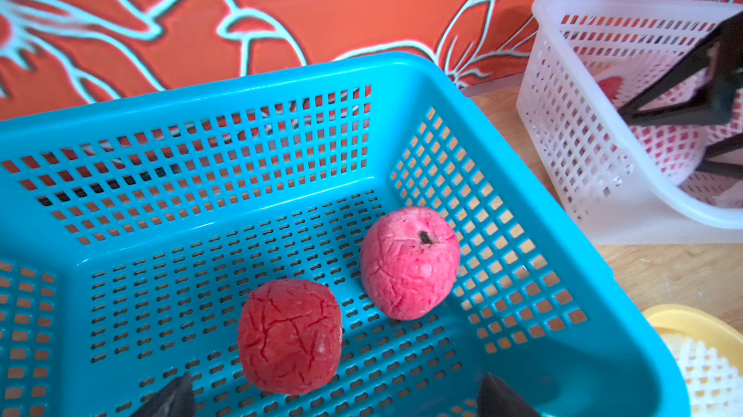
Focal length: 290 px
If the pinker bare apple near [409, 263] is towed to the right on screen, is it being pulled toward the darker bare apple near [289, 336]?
No.
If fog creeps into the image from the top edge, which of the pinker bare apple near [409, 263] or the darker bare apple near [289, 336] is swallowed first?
The pinker bare apple.
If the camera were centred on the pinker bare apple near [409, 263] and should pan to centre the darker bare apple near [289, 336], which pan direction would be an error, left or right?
Right.
